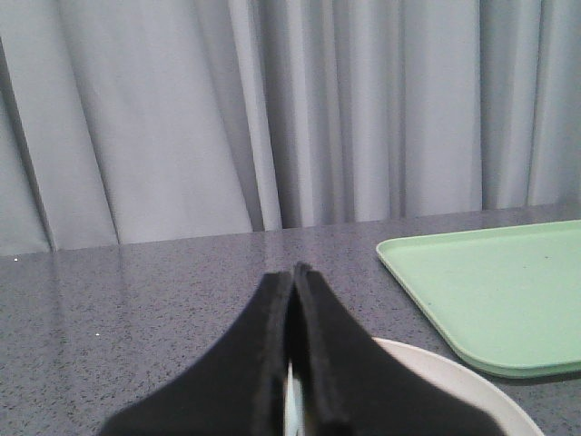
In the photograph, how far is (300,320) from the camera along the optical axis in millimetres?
110

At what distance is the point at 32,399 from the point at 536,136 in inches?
26.97

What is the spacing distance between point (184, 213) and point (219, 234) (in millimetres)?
58

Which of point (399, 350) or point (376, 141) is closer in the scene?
point (399, 350)

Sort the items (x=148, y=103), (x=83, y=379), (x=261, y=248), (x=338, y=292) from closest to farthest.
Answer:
(x=83, y=379), (x=338, y=292), (x=261, y=248), (x=148, y=103)

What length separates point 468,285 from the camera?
1.355 feet

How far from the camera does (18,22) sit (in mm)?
569

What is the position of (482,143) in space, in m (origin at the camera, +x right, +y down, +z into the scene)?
(0.287, -0.081, 0.671)

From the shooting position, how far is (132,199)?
0.643 metres

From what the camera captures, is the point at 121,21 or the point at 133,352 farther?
the point at 121,21

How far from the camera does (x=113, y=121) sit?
62.1 cm

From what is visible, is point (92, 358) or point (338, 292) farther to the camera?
point (338, 292)

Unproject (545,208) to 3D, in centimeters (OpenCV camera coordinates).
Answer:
(36.6, 1.5, 64.8)

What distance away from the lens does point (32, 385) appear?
320 millimetres

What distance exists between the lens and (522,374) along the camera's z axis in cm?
27.4

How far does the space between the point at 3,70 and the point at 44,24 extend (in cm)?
8.6

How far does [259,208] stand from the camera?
0.670 metres

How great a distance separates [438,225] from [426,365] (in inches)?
14.58

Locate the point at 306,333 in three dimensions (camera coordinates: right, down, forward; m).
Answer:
(0.003, 0.028, 0.092)

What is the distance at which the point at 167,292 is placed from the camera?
1.528 feet

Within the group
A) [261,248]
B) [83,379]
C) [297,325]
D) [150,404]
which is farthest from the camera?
[261,248]

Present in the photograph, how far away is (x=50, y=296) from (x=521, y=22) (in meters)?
0.684

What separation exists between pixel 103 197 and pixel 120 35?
0.732ft
